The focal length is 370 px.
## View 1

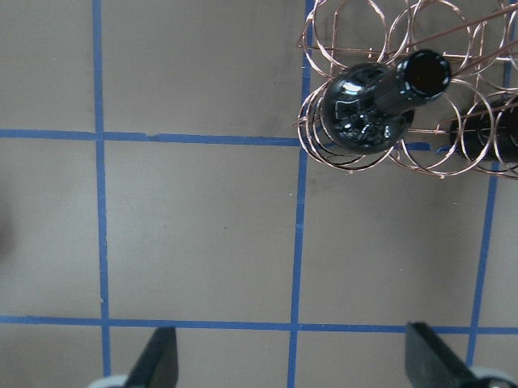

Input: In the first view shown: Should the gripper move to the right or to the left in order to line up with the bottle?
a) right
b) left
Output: a) right
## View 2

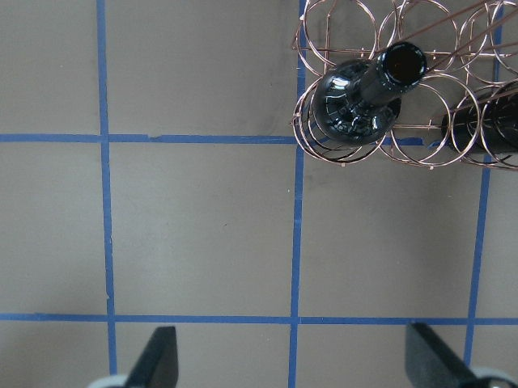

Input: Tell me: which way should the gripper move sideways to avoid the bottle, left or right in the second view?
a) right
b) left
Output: b) left
